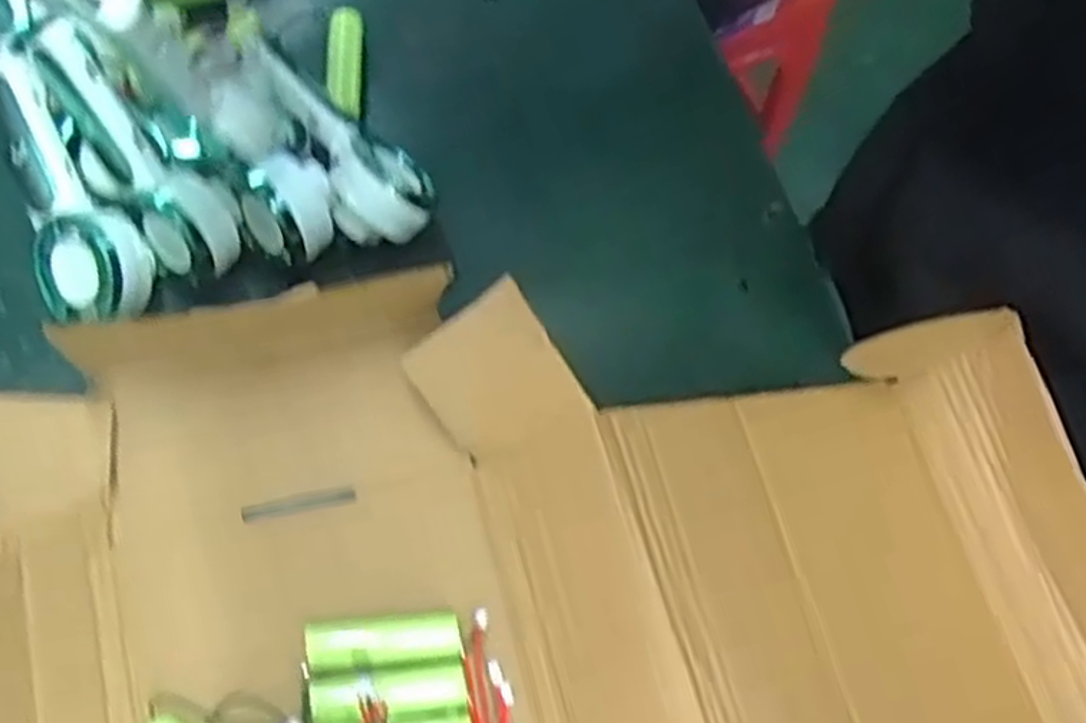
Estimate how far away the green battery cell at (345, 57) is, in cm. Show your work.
Endpoints: (346, 6), (344, 115)
Actual size ≈ 4.3 cm
Apparent size = √((346 − 344)² + (115 − 6)²) = 109 px
Focal length ≈ 960 px
Distance = focal length × actual size / apparent size = 960 × 4.3 / 109 = 37.9 cm
